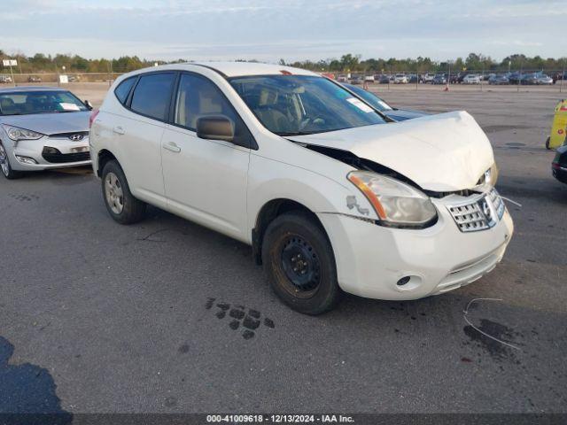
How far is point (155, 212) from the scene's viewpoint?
19.8 ft

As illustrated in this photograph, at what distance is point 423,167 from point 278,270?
131 centimetres

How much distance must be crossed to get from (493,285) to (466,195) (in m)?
1.09

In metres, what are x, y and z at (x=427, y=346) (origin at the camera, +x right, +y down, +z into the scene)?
(0.95, 0.89, 3.09)

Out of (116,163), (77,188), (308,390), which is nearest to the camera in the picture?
(308,390)

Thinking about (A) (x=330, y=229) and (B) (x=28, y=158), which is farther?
(B) (x=28, y=158)

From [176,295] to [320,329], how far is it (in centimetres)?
128

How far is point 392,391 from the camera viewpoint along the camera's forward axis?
267 centimetres

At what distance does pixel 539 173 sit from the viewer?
8141 millimetres

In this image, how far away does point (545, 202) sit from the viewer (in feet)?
20.9

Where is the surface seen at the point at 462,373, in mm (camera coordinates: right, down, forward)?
(1078, 966, 2818)

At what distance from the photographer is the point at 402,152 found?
3203 mm

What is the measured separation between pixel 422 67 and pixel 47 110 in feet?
252

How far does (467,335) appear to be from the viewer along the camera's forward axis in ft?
10.5

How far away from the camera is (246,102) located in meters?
3.85

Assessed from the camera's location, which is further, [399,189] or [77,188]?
[77,188]

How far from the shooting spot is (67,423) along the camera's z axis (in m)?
2.47

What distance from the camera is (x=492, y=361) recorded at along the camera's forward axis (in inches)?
115

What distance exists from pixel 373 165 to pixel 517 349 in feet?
4.97

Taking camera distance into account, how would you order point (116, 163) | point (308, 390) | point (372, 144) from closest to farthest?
point (308, 390), point (372, 144), point (116, 163)

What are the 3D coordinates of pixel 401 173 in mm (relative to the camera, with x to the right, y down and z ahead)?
(768, -250, 3047)

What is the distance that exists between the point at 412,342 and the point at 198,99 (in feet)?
8.97

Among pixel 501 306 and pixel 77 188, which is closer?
pixel 501 306
